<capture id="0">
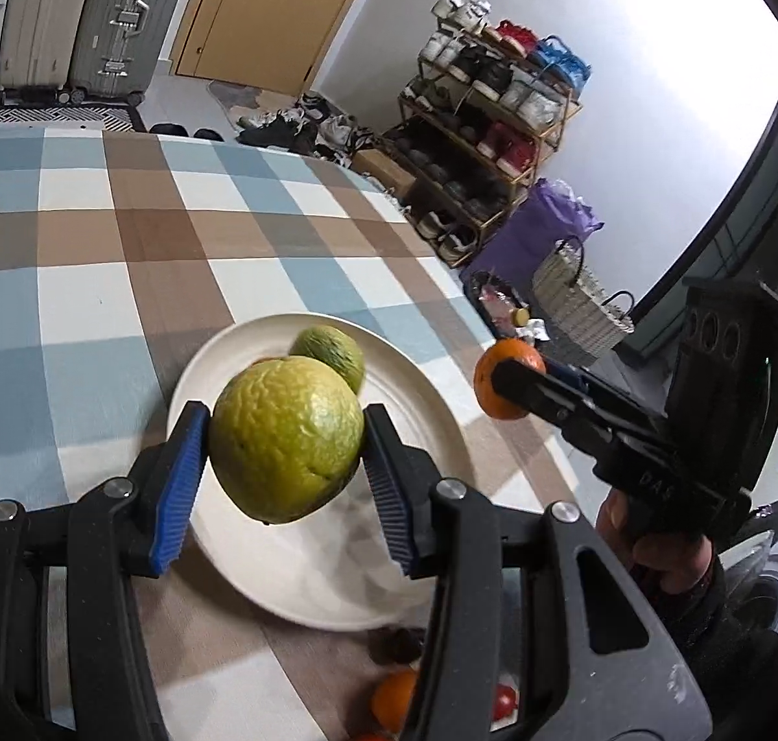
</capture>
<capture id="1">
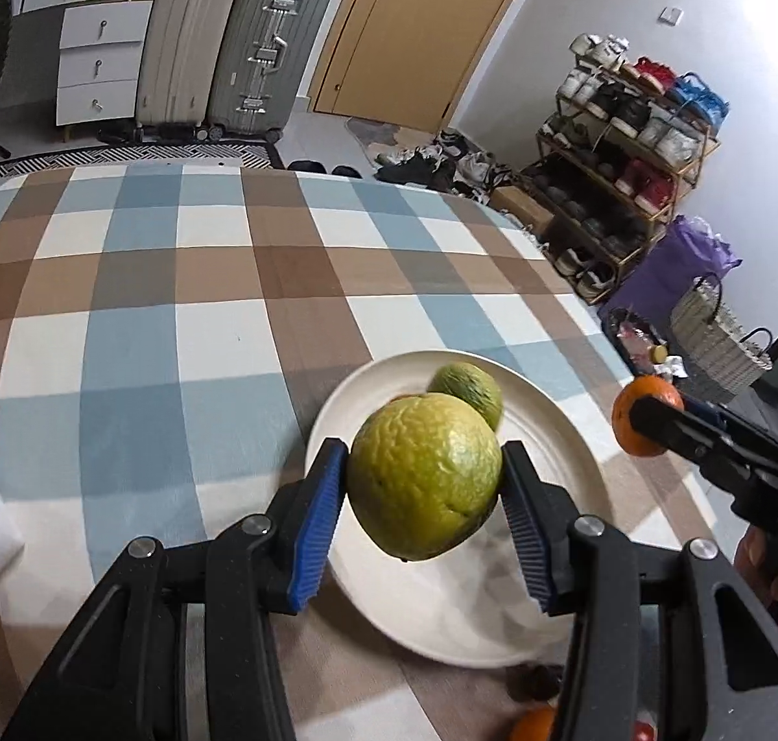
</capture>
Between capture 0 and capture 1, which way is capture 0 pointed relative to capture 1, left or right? Right
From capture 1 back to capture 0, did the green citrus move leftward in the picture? Yes
